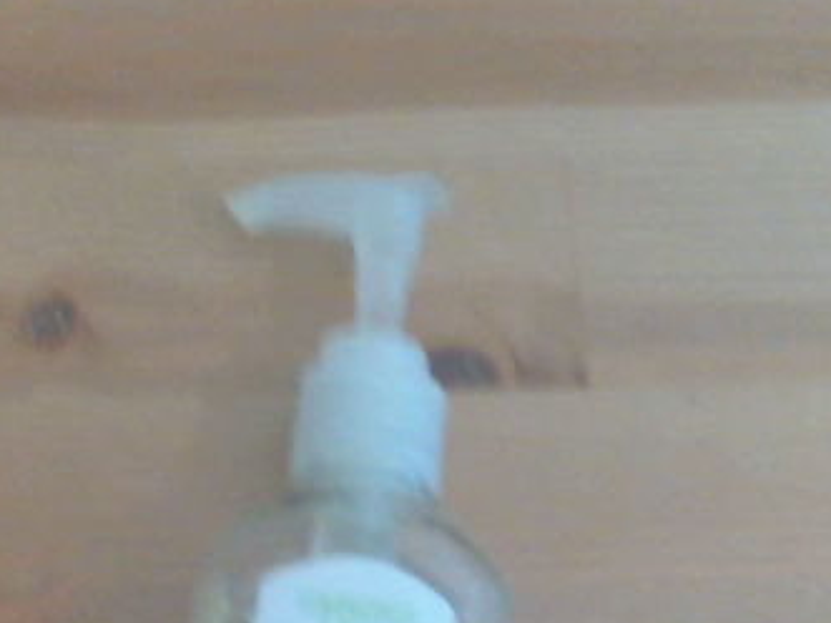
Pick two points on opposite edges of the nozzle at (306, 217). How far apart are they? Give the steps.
True span ≈ 4.0 cm
Edges: (233, 191), (417, 258)
Span in the image = sqrt((417 - 233)^2 + (258 - 191)^2) = 196 px
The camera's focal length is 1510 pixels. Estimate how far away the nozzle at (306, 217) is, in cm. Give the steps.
Depth = focal length * true span / span in the image = 1510 * 4.0 / 196 = 30.8 cm
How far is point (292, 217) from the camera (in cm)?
31.1
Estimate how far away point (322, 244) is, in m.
0.310
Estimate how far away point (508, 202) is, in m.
0.315
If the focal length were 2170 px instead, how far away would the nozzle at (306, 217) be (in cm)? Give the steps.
Depth = focal length * true span / span in the image = 2170 * 4.0 / 196 = 44.3 cm
